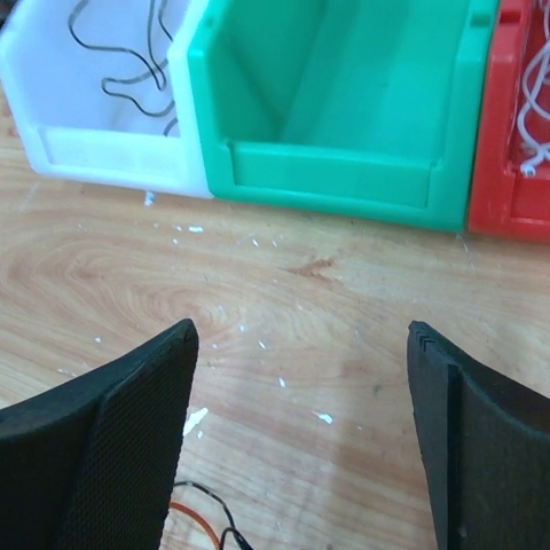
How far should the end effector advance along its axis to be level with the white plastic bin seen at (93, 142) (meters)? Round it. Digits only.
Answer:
0.13
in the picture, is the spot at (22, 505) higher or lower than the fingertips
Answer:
lower
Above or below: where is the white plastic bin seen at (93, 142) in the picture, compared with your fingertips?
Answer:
above
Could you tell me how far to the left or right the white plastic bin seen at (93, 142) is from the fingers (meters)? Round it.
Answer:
left: 0.11
